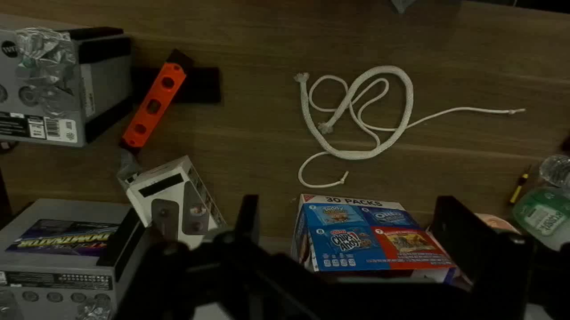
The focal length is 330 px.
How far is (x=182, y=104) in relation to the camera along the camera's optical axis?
63.6 cm

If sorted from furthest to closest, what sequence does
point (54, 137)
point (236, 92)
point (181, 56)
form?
point (236, 92) > point (181, 56) > point (54, 137)

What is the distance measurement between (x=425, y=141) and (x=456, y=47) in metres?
0.193

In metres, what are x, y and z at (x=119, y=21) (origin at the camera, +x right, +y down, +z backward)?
(-0.290, -0.245, -0.568)

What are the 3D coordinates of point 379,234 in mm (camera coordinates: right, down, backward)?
(177, 140, -626)

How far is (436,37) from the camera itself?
61.3cm

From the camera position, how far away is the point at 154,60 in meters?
0.599

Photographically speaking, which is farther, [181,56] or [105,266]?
[181,56]

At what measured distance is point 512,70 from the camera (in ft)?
2.131

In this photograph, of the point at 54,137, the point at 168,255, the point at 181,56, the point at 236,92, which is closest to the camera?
the point at 168,255

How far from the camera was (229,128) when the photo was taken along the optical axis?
2.173 feet

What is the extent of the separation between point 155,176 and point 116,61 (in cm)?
22.1

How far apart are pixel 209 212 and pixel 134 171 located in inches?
6.75

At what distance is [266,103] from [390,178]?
325 millimetres

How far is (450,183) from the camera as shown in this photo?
750 millimetres

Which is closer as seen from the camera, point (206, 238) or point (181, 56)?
point (181, 56)

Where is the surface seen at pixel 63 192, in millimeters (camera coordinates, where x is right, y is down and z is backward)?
(-471, 65, -691)

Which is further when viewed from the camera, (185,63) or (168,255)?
(185,63)

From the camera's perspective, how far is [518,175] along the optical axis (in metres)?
0.754

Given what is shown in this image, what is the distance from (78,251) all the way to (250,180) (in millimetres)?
337

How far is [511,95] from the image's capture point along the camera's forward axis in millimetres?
672

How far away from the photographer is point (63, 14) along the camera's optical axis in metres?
0.557

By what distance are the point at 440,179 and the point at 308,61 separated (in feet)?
1.335
